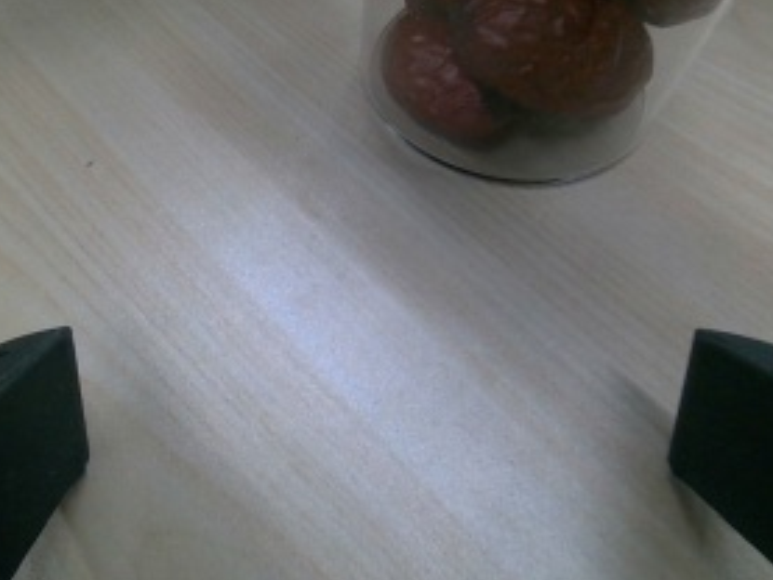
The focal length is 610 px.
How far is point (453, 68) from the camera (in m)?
0.109
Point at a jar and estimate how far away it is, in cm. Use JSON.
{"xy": [526, 68], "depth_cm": 10.1}
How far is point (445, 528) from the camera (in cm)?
9.2
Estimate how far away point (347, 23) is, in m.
0.144
